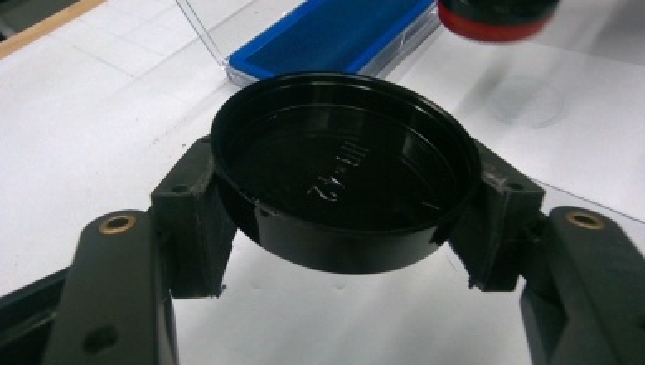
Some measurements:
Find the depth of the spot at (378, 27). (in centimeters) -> Around 24.2cm.
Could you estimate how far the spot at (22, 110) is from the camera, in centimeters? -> Estimated at 26.9cm.
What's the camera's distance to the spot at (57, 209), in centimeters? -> Close to 20.1cm.
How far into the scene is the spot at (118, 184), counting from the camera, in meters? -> The camera is 0.206m from the spot at (118, 184).
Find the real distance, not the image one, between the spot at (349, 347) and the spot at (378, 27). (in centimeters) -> They're about 20.0cm apart.
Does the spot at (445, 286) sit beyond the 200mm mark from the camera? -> no
